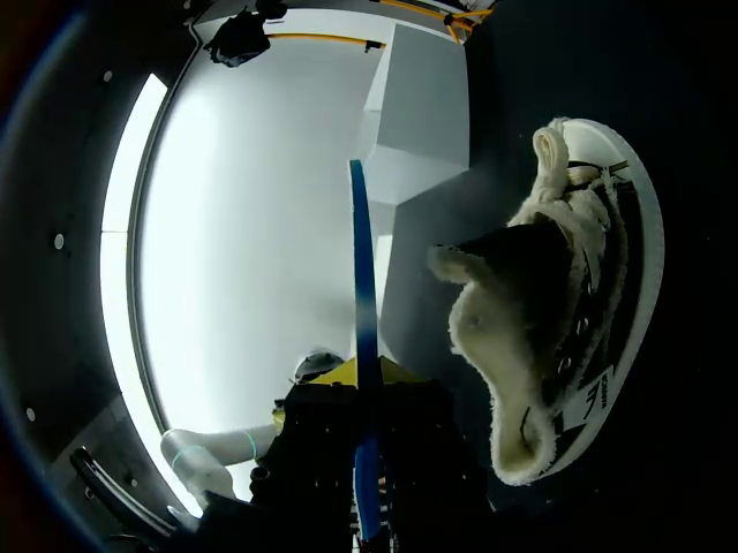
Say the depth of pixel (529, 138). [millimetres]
187 millimetres.
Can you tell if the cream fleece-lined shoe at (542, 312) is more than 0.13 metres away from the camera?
No.
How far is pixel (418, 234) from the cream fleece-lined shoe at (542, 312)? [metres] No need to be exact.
0.44 metres.
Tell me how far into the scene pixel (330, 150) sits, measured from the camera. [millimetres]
1378 millimetres.
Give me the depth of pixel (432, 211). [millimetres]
436 millimetres.
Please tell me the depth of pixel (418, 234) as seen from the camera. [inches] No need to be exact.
20 inches.
